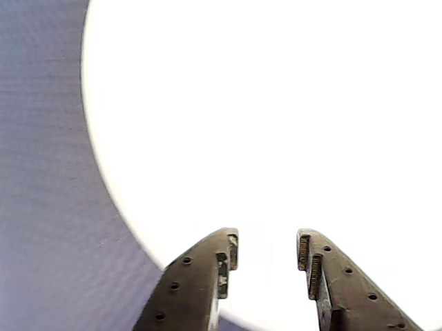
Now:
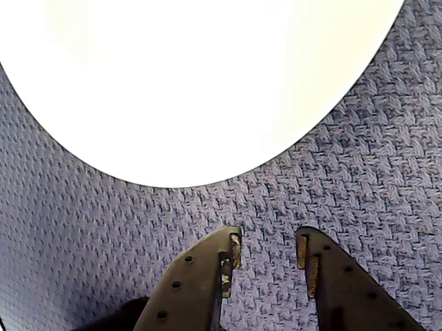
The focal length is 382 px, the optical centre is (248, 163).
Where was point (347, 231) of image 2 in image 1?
out of view
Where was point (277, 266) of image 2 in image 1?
out of view
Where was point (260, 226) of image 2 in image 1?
out of view
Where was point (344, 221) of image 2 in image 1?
out of view
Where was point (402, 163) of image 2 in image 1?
out of view
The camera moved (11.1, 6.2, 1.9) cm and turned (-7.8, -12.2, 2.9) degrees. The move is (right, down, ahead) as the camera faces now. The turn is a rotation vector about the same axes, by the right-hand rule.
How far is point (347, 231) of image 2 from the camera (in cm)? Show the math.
Match in image 1: out of view, so can't triangulate
Depth ≈ 14.8 cm
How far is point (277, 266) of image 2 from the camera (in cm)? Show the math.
Match in image 1: out of view, so can't triangulate
Depth ≈ 17.4 cm
